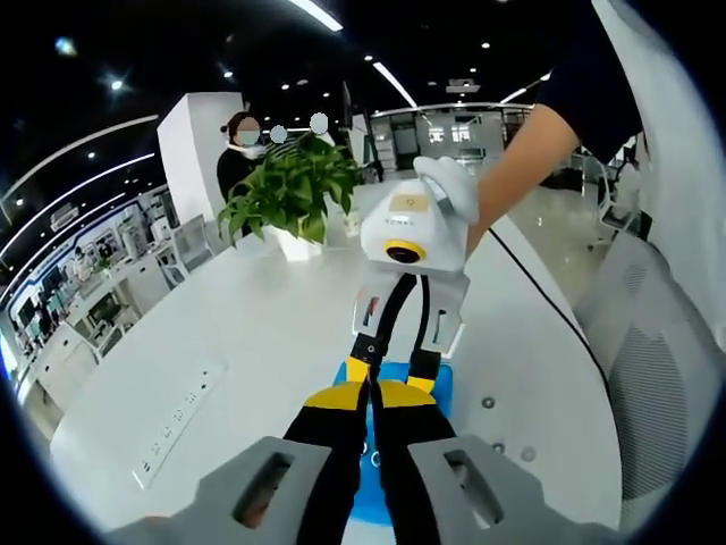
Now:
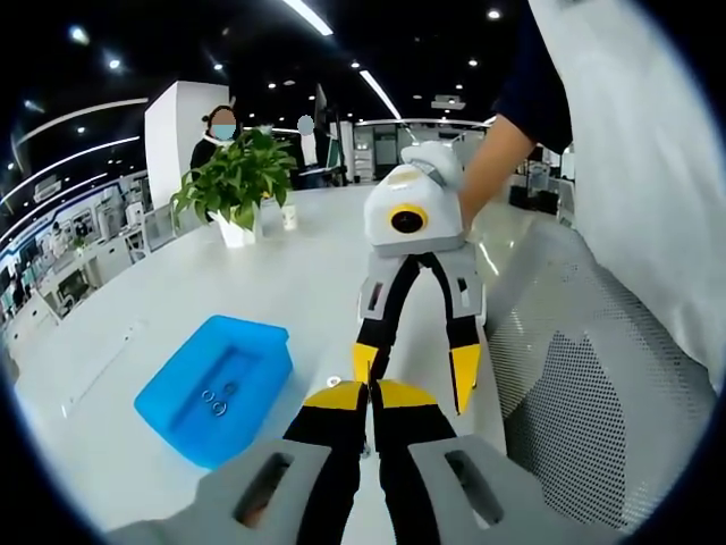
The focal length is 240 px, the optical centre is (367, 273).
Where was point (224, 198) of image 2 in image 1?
[287, 210]
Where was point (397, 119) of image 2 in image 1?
[413, 107]
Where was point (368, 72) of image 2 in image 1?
[381, 63]
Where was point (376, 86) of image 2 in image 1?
[390, 77]
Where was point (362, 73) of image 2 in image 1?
[375, 65]
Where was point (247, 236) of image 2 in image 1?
[313, 248]
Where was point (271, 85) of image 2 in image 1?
[285, 86]
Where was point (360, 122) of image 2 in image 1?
[375, 113]
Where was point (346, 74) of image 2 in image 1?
[359, 67]
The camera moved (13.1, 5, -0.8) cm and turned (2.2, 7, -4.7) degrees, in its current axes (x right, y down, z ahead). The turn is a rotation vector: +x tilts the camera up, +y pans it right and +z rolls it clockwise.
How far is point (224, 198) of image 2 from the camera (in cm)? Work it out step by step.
In image 1: (287, 210)
Lens distortion: too large to triangulate
Depth ≈ 51.5 cm
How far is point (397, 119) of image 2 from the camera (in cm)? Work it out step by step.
In image 1: (413, 107)
Lens distortion: too large to triangulate
Depth ≈ 485.4 cm
